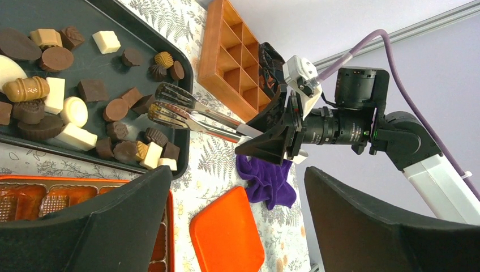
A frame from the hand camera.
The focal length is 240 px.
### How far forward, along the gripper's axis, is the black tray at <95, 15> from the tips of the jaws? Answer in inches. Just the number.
10.6

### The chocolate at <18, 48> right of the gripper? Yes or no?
no

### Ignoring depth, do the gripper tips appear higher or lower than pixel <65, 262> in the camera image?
higher

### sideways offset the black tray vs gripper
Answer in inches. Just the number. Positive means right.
-8.0

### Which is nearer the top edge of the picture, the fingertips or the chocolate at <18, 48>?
the chocolate at <18, 48>

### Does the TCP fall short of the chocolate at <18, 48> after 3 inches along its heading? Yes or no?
yes

